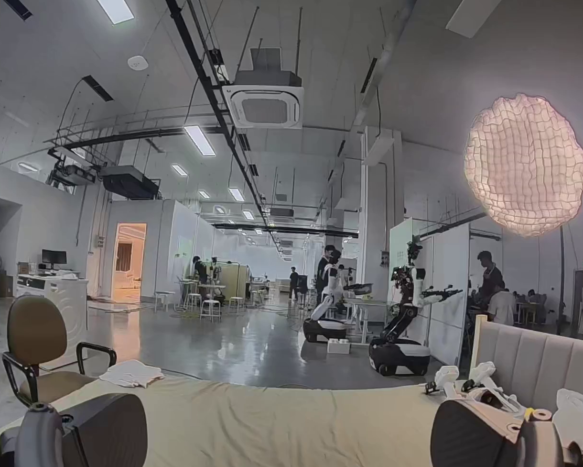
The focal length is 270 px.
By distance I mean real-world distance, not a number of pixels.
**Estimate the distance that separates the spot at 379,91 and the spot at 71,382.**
About 666.3 cm, straight-line.

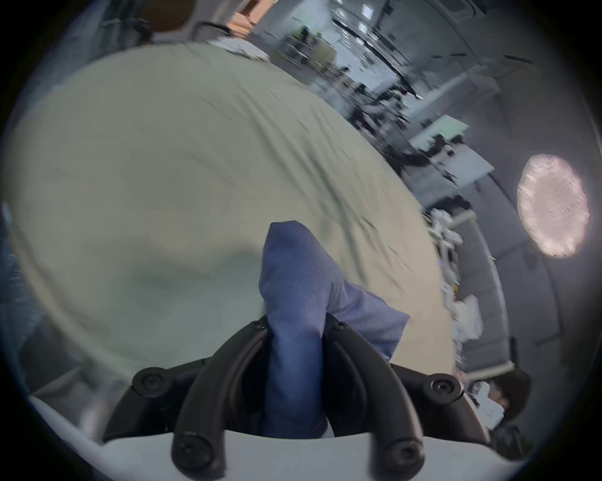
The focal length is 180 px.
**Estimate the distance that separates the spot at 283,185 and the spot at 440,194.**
About 323.1 cm, straight-line.

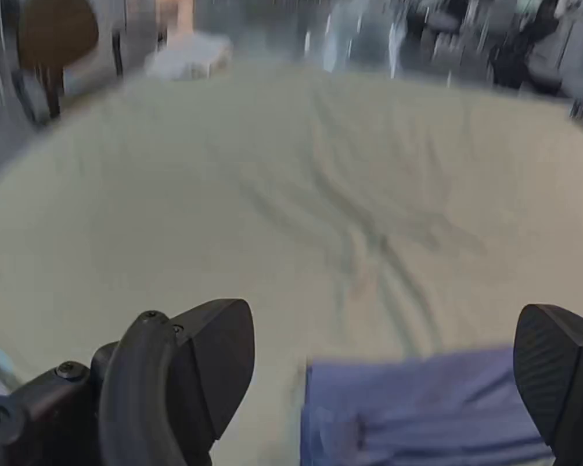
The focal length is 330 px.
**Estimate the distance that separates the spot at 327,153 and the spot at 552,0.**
About 276.9 cm, straight-line.

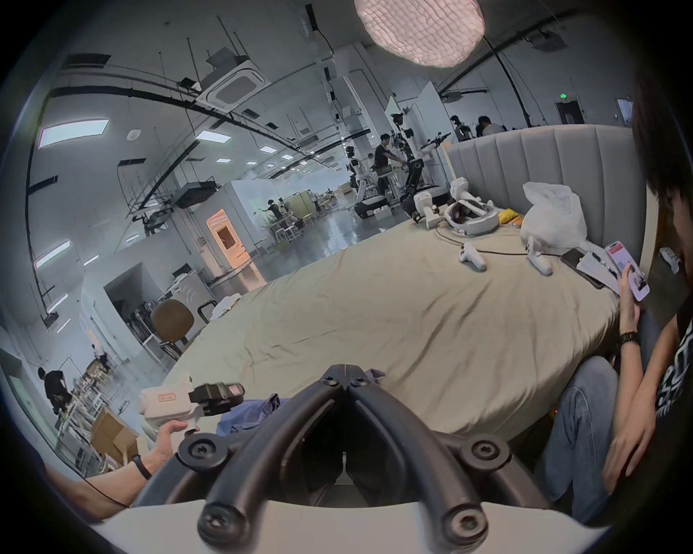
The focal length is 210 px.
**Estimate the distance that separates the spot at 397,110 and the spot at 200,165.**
About 733.1 cm, straight-line.

